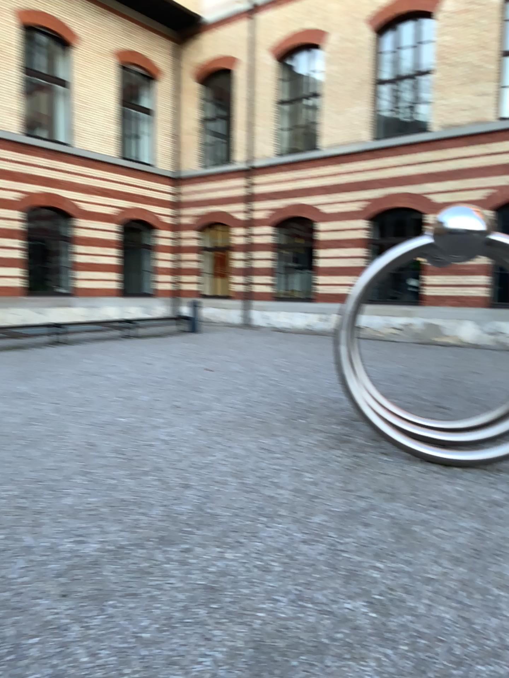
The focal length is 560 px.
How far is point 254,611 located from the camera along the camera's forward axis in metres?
2.64

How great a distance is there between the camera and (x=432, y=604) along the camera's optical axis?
107 inches

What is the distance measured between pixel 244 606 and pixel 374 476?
81.1 inches

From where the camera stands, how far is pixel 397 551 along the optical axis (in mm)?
3229

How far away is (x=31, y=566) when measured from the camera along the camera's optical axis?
9.74 ft

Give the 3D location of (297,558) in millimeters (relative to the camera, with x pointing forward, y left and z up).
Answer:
(3117, -242, -1266)

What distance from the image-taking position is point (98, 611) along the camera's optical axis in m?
2.60

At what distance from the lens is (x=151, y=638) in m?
2.43

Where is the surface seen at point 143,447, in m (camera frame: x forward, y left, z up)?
(4.94, 0.97, -1.02)

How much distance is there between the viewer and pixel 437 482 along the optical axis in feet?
14.3

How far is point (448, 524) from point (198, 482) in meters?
1.78

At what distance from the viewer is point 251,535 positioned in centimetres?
338

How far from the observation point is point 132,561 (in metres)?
3.04

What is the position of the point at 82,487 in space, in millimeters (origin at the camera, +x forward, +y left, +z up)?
(4051, 1239, -1128)
